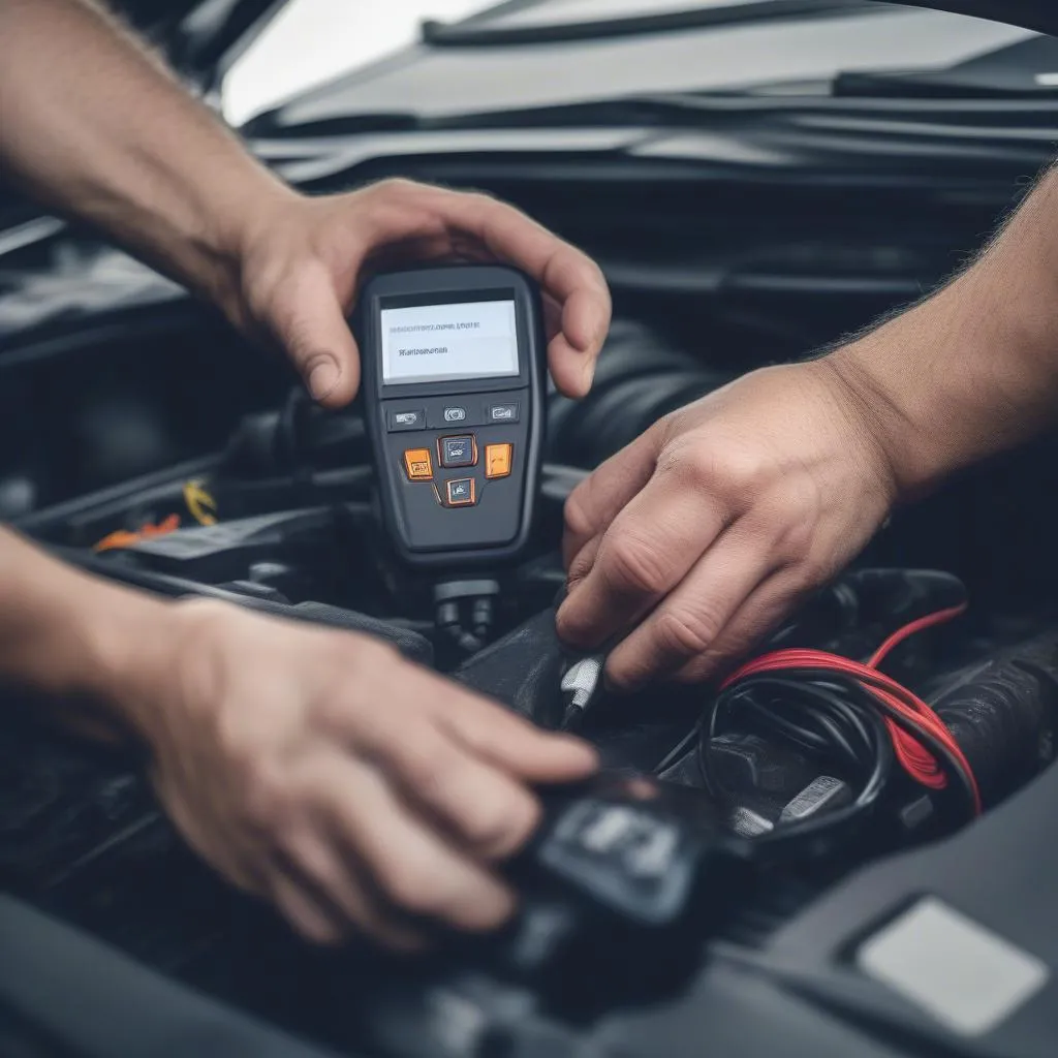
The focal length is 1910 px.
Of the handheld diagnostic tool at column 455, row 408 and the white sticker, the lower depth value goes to the white sticker.
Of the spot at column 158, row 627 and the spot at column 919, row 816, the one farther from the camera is the spot at column 919, row 816.
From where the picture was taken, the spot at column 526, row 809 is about 58.4 centimeters away.
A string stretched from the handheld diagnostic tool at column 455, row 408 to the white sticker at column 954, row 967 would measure 42.8 centimeters.
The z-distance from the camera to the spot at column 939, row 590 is 88.6 centimeters.
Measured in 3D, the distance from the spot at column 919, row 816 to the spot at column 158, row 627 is 29.6 centimeters.
